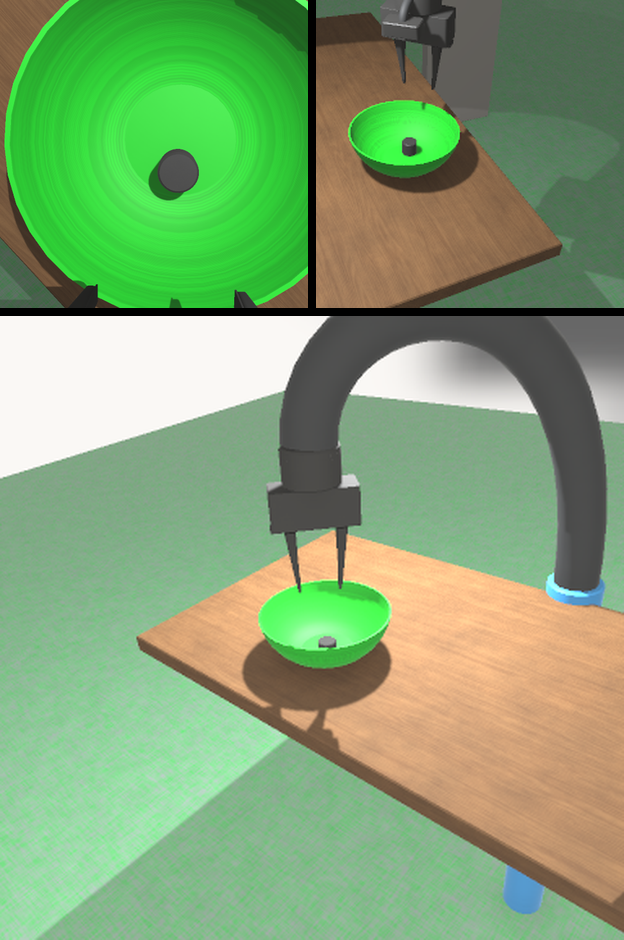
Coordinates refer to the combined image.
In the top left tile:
From this vantage point, how far off is the cylinder located at (178,171)?
A) 3 inches B) 9 inches C) 5 inches D) 2 inches
=> B
How far from the camera would you say the bowl located at (205,101) is?
A) 21 inches B) 10 inches C) 14 inches
=> B
Does the spot at pixel (91,243) fall at a range of less than 20 inches from the camera?
A) Yes B) No
=> A
Let me know whether the spot at pixel (186,95) is farther from the camera than 7 inches.
A) Yes B) No
=> A
Does the spot at pixel (114,139) lie farther from the camera than the spot at pixel (295,78)?
A) Yes B) No
=> A
Please tell me the depth of the spot at pixel (102,217) as seen from the camera.
A) 9 inches B) 7 inches
=> A
I need to know which is nearer the camera, the spot at pixel (0,187) or the spot at pixel (182,28).
A) the spot at pixel (0,187) B) the spot at pixel (182,28)
=> B
